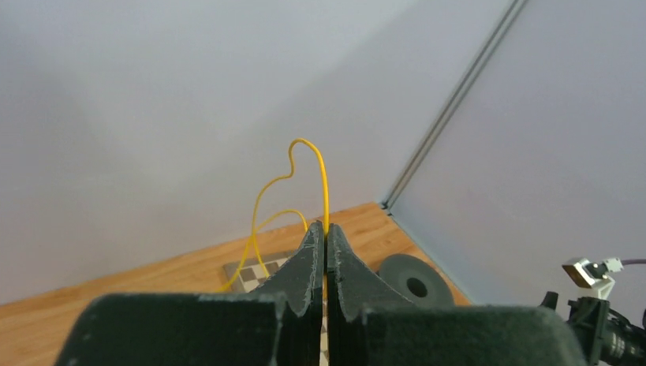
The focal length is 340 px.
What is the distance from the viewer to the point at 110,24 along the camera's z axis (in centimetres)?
37.6

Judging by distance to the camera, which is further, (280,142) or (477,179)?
(477,179)

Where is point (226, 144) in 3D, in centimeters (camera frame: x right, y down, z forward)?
(-16.5, -6.5, 58.9)

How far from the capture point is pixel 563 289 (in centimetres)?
82.3

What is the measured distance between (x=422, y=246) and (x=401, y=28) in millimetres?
703

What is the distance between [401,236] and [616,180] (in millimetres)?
536

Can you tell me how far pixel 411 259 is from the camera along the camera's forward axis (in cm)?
86.0

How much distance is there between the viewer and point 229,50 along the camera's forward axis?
47.8 cm

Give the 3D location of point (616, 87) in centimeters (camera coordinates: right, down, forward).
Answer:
(61.6, -20.0, 70.1)

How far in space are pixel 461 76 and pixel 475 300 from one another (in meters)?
0.648

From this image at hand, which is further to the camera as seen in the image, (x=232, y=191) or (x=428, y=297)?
(x=428, y=297)

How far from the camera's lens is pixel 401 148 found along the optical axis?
991 millimetres

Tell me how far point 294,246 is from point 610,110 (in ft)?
2.504

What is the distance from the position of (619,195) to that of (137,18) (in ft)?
3.079

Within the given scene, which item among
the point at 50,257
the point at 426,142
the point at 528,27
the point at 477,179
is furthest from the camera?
the point at 426,142

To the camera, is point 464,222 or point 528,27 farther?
point 464,222

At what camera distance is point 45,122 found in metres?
0.401

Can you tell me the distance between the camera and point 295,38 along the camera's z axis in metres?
0.529

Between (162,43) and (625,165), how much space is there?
35.31 inches

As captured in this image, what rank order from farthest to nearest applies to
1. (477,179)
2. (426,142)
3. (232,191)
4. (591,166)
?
(426,142) → (477,179) → (591,166) → (232,191)

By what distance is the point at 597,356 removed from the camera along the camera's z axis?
0.430m

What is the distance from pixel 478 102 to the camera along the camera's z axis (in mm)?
914

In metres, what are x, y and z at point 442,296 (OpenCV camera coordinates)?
(0.290, 0.274, 0.813)
